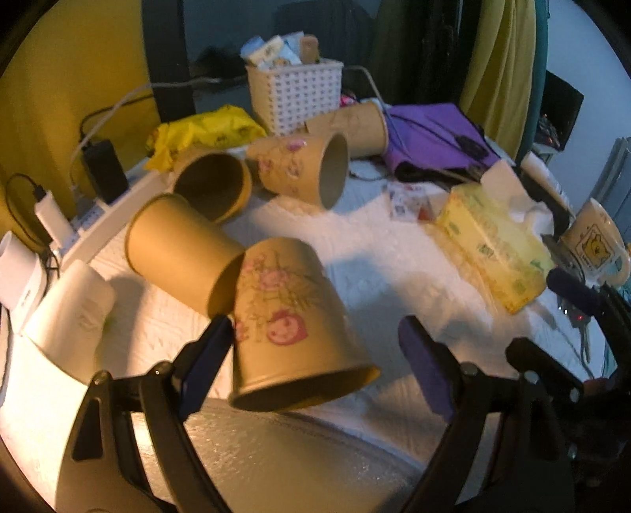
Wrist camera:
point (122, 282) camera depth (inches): 6.7
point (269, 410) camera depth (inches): 4.4
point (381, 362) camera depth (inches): 5.6
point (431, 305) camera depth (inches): 6.5
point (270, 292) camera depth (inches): 4.1
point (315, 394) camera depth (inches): 4.9
